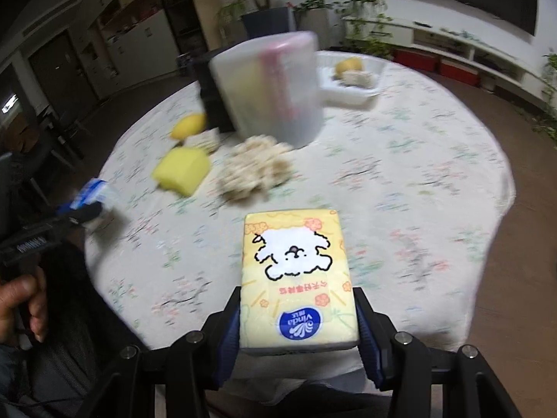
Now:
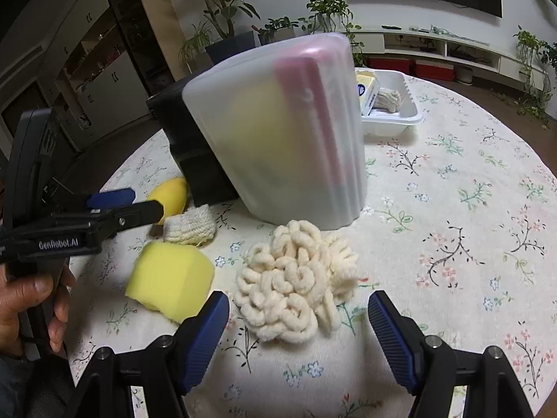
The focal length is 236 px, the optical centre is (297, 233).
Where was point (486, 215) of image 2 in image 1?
[405, 158]
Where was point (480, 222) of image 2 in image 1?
[397, 160]
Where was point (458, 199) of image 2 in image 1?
[386, 145]
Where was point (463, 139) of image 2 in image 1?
[416, 113]
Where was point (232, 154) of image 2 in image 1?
[234, 97]
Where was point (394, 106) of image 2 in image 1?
[368, 85]
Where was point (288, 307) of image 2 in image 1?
[243, 171]
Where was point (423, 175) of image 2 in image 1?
[364, 129]
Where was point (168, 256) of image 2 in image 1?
[185, 153]
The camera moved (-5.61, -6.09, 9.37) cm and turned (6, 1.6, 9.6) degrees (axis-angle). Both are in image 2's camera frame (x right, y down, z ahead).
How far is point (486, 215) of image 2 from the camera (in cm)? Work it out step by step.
Same point in image 1: (405, 158)
Lens distortion: too large to triangulate
Estimated depth ~ 14.6 cm
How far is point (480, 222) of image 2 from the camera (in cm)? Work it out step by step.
Same point in image 1: (397, 160)
Lens distortion: too large to triangulate
Estimated depth ~ 14.4 cm
